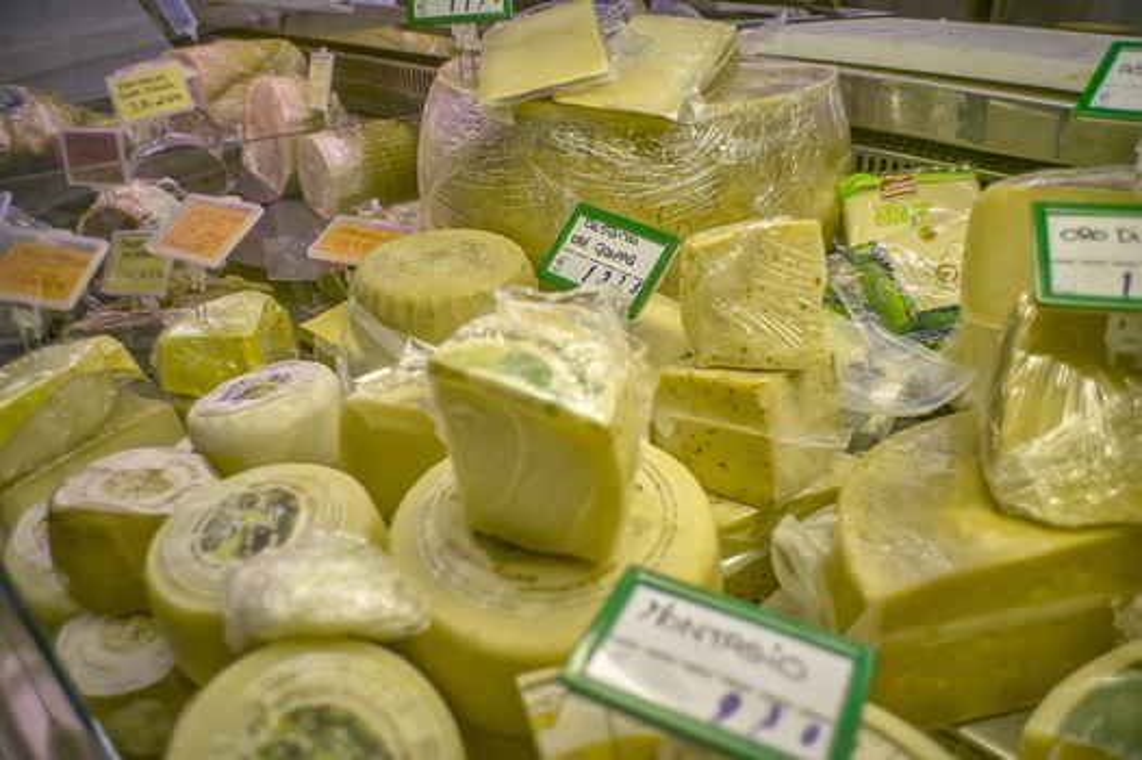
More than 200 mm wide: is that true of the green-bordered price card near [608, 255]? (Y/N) N
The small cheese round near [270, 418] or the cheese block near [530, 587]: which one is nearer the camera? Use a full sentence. Of the small cheese round near [270, 418] and the cheese block near [530, 587], the one in front from the camera's view is the cheese block.
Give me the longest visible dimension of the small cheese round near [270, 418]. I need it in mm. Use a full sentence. The length of the small cheese round near [270, 418] is about 124 mm.
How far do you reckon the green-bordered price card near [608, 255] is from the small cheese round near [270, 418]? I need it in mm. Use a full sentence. The distance of the green-bordered price card near [608, 255] from the small cheese round near [270, 418] is about 316 mm.
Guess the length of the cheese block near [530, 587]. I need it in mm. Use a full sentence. The overall length of the cheese block near [530, 587] works out to 217 mm.
